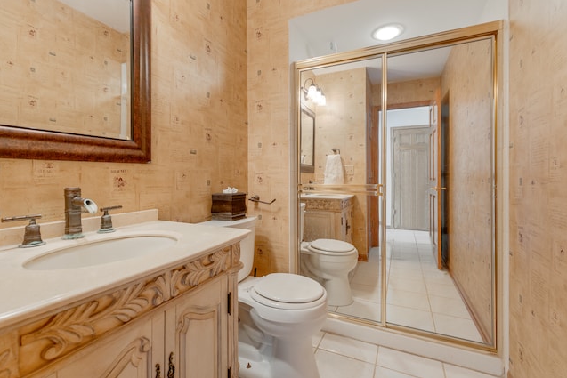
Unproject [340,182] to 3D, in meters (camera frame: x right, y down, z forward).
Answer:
(0.43, -0.05, 1.92)

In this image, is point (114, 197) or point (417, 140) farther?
point (417, 140)

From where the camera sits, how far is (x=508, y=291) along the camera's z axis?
4.50 feet

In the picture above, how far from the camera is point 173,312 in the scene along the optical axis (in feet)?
2.34

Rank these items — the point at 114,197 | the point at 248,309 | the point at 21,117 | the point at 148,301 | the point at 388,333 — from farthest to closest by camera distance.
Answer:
1. the point at 388,333
2. the point at 248,309
3. the point at 114,197
4. the point at 21,117
5. the point at 148,301

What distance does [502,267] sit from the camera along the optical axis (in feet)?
4.68

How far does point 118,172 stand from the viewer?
1.16m

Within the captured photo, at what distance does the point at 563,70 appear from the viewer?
35.1 inches

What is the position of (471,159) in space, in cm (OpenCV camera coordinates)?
(125, -19, 171)

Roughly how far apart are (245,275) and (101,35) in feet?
4.58

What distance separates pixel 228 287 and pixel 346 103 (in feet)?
5.15

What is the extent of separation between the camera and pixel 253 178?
2.05 m

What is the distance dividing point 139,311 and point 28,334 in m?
0.20

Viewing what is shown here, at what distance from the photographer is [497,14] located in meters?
1.49

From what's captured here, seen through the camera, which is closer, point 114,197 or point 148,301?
point 148,301

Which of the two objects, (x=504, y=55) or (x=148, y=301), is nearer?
(x=148, y=301)

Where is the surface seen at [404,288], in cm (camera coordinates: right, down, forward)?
(86, 71, 183)

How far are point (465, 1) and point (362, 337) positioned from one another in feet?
7.59

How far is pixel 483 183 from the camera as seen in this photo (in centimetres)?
157

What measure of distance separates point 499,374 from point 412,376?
0.49 metres

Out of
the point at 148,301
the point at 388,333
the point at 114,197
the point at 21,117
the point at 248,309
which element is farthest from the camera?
the point at 388,333

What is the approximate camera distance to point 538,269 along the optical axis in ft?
3.46

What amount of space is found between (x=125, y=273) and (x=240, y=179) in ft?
4.69
